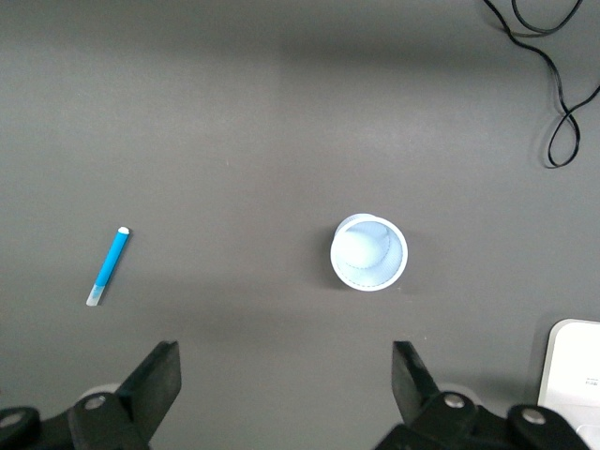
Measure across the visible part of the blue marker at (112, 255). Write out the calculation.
Physical size ~ 13.9 cm
Edge pixels: (90, 305), (126, 226)
Apparent size = sqrt((126 - 90)**2 + (305 - 226)**2) = 87 px
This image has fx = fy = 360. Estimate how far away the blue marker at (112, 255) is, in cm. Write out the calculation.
Depth = focal length * physical size / apparent size = 360 * 13.9 / 87 = 57.5 cm
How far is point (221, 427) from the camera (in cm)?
57.8
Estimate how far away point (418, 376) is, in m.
0.120
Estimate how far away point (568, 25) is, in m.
0.481
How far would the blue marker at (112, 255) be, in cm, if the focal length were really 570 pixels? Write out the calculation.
Depth = focal length * physical size / apparent size = 570 * 13.9 / 87 = 91.1 cm
